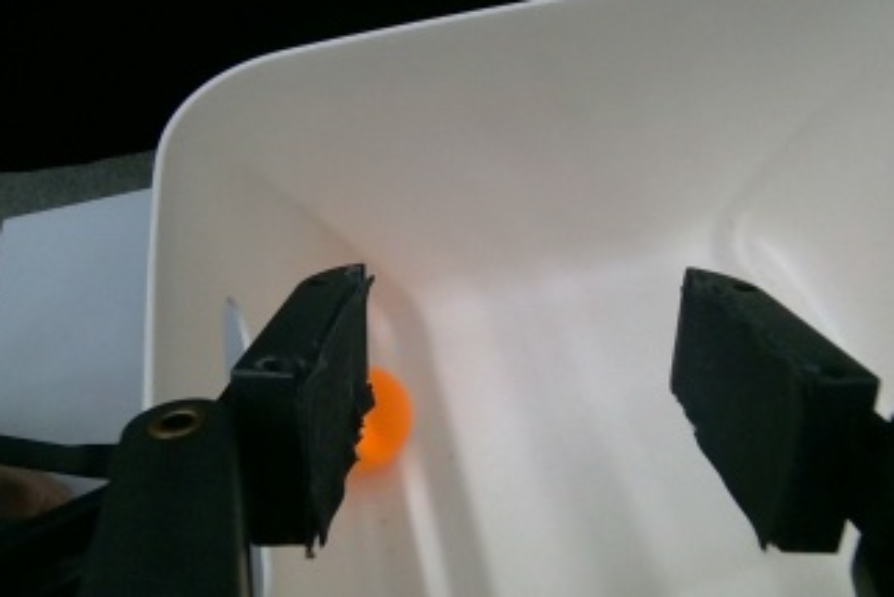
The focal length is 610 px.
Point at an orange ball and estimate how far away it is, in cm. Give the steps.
Location: (392, 415)
Edges: (379, 465), (394, 378)
Size in pixels = √((394 − 379)² + (465 − 378)²) = 88 px
True size ≈ 3.7 cm
Depth = focal length × true size / size in pixels = 610 × 3.7 / 88 = 25.6 cm
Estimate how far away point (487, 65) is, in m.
0.19
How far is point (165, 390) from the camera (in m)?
0.12
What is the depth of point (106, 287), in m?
0.30
